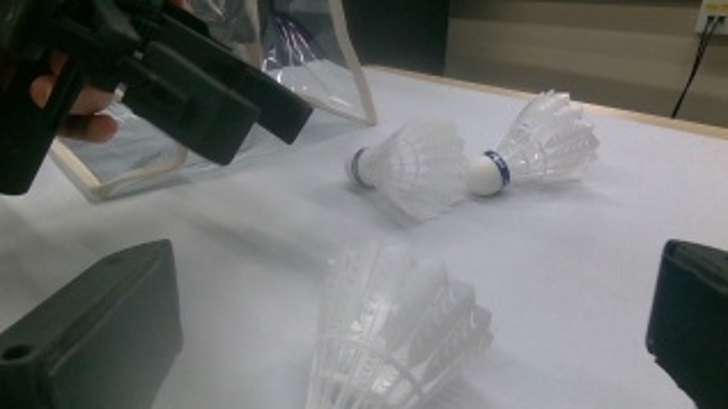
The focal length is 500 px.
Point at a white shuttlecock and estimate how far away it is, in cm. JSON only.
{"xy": [545, 152], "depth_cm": 31.5}
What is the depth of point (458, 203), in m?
0.314
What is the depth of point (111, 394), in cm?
6.8
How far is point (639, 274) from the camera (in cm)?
24.0
